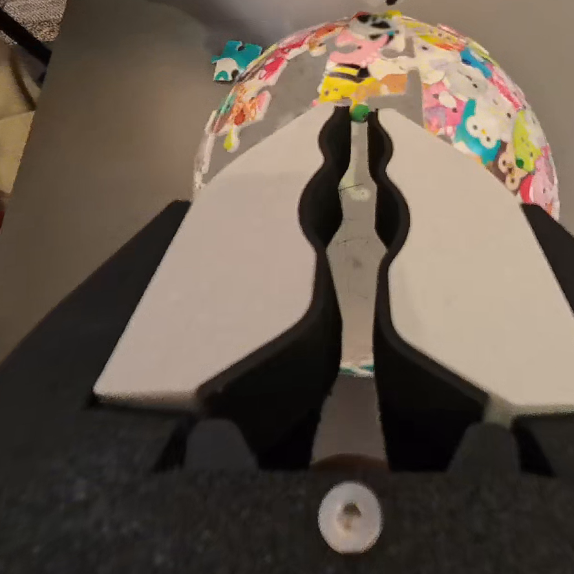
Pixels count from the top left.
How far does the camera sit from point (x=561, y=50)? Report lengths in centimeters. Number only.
24.4
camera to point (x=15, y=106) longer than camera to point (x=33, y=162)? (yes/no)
Yes
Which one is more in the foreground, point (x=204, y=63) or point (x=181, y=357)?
point (x=181, y=357)
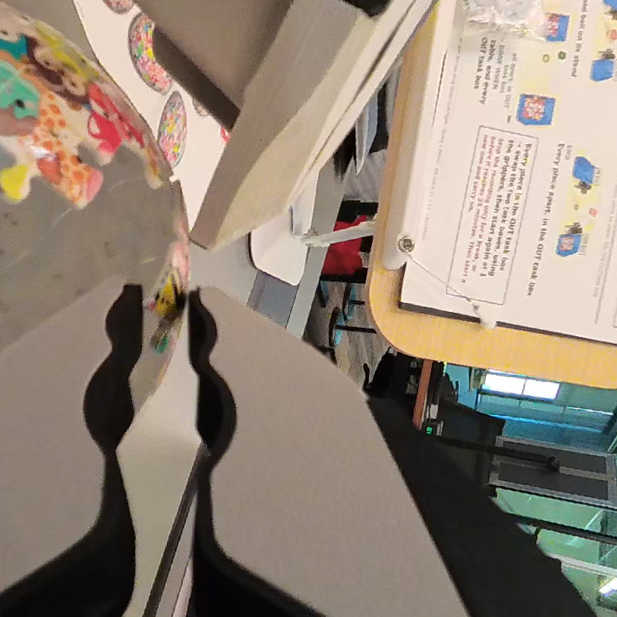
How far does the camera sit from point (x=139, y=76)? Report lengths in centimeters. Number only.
33.1
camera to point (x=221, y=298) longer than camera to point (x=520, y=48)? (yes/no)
No
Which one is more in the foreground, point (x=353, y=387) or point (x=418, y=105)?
point (x=353, y=387)
